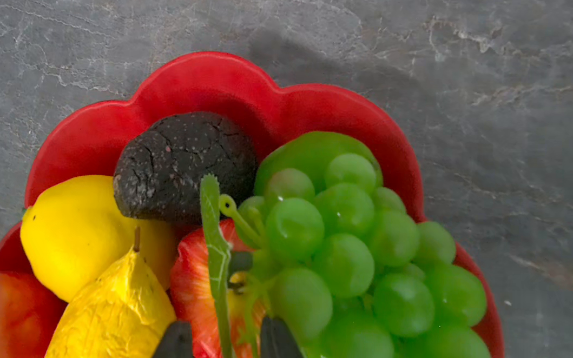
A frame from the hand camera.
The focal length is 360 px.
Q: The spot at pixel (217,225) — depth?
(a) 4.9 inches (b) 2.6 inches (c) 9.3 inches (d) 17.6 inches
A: (a) 4.9 inches
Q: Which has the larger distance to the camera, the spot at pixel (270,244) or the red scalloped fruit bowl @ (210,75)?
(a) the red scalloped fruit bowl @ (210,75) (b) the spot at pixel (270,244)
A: (a) the red scalloped fruit bowl @ (210,75)
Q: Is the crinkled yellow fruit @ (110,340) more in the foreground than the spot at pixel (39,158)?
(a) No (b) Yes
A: (b) Yes
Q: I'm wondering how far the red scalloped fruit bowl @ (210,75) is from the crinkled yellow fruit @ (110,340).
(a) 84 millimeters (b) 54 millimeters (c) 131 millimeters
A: (c) 131 millimeters
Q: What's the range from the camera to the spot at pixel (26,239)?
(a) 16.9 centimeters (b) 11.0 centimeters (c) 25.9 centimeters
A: (a) 16.9 centimeters
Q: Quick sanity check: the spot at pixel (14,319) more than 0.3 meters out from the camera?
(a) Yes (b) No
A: (b) No
